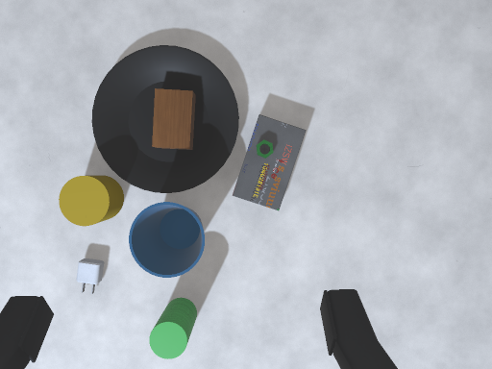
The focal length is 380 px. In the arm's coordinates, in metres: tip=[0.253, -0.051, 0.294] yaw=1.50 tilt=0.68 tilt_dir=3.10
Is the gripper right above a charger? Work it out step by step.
Charger: pixel (89, 272)
Spot straight below the gripper: (233, 203)
Offset right in the picture ≈ -0.180 m
Offset up in the picture ≈ -0.083 m
Picture right, in the arm's axes = (cos(yaw), sin(yaw)) = (cos(1.50), sin(1.50)) = (0.071, 0.997)
Picture up, in the arm's axes = (-sin(yaw), cos(yaw)) = (-0.997, 0.071)
Move = offset right × picture right + offset up × picture up = -0.180 × (0.071, 0.997) + (-0.083) × (-0.997, 0.071) = (0.070, -0.185) m
Goal = tip + move = (0.253, -0.051) + (0.070, -0.185) = (0.323, -0.236) m
Distance to move = √(0.070² + (-0.185)²) = 0.198 m
Lined up (within 0.02 m)? 0.198 ≥ 0.02, so no
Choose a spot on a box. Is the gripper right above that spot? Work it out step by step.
Box: pixel (272, 169)
Spot straight below the gripper: (233, 203)
Offset right in the picture ≈ 0.050 m
Offset up in the picture ≈ 0.044 m
Picture right, in the arm's axes = (cos(yaw), sin(yaw)) = (cos(1.50), sin(1.50)) = (0.071, 0.997)
Picture up, in the arm's axes = (-sin(yaw), cos(yaw)) = (-0.997, 0.071)
Move = offset right × picture right + offset up × picture up = 0.050 × (0.071, 0.997) + 0.044 × (-0.997, 0.071) = (-0.040, 0.053) m
Goal = tip + move = (0.253, -0.051) + (-0.040, 0.053) = (0.213, 0.002) m
Distance to move = √((-0.040)² + 0.053²) = 0.066 m
Lined up (within 0.02 m)? 0.066 ≥ 0.02, so no
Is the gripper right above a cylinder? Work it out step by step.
Cylinder: pixel (173, 329)
Spot straight below the gripper: (233, 203)
Offset right in the picture ≈ -0.064 m
Offset up in the picture ≈ -0.131 m
Picture right, in the arm's axes = (cos(yaw), sin(yaw)) = (cos(1.50), sin(1.50)) = (0.071, 0.997)
Picture up, in the arm's axes = (-sin(yaw), cos(yaw)) = (-0.997, 0.071)
Move = offset right × picture right + offset up × picture up = -0.064 × (0.071, 0.997) + (-0.131) × (-0.997, 0.071) = (0.126, -0.073) m
Goal = tip + move = (0.253, -0.051) + (0.126, -0.073) = (0.379, -0.124) m
Distance to move = √(0.126² + (-0.073)²) = 0.146 m
Lined up (within 0.02 m)? 0.146 ≥ 0.02, so no
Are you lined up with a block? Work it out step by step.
Block: pixel (173, 119)
Spot straight below the gripper: (233, 203)
Offset right in the picture ≈ -0.069 m
Offset up in the picture ≈ 0.105 m
Picture right, in the arm's axes = (cos(yaw), sin(yaw)) = (cos(1.50), sin(1.50)) = (0.071, 0.997)
Picture up, in the arm's axes = (-sin(yaw), cos(yaw)) = (-0.997, 0.071)
Move = offset right × picture right + offset up × picture up = -0.069 × (0.071, 0.997) + 0.105 × (-0.997, 0.071) = (-0.110, -0.061) m
Goal = tip + move = (0.253, -0.051) + (-0.110, -0.061) = (0.143, -0.112) m
Distance to move = √((-0.110)² + (-0.061)²) = 0.126 m
Lined up (within 0.02 m)? 0.126 ≥ 0.02, so no
